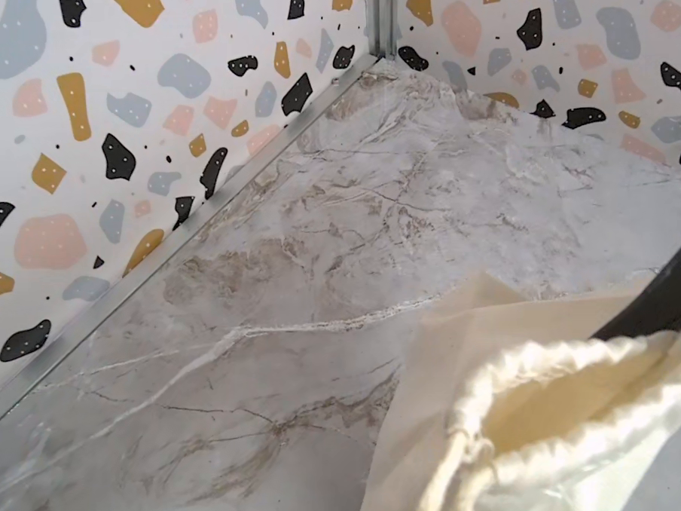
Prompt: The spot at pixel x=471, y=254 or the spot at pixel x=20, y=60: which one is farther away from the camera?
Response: It would be the spot at pixel x=471, y=254.

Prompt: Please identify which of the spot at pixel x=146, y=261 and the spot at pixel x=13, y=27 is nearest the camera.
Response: I'd say the spot at pixel x=13, y=27.

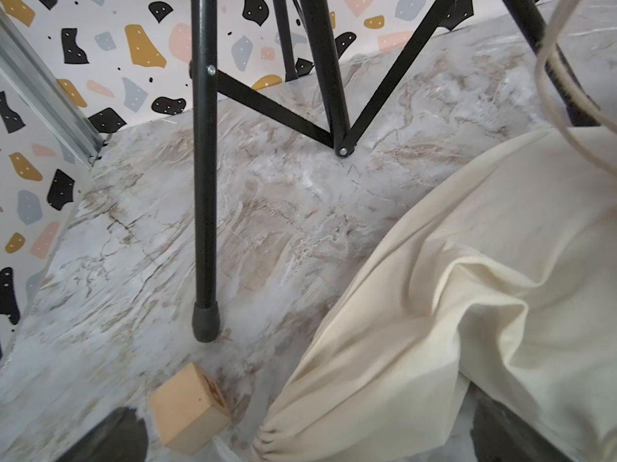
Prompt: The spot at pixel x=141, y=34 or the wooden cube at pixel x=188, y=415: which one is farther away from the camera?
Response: It would be the spot at pixel x=141, y=34.

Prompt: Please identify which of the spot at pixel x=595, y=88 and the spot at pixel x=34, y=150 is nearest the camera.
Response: I'd say the spot at pixel x=595, y=88.

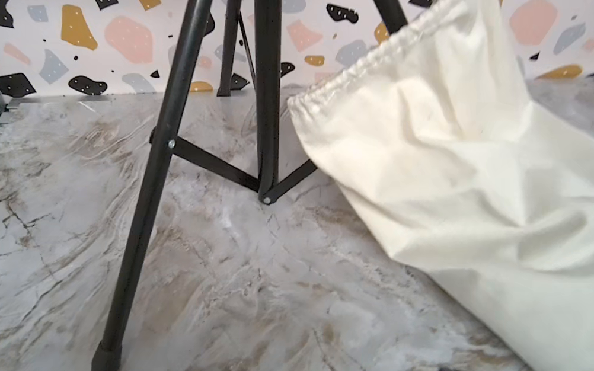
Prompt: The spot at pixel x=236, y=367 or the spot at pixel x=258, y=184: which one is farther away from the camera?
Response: It would be the spot at pixel x=258, y=184.

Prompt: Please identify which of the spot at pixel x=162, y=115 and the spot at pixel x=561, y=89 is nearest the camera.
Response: I'd say the spot at pixel x=162, y=115.

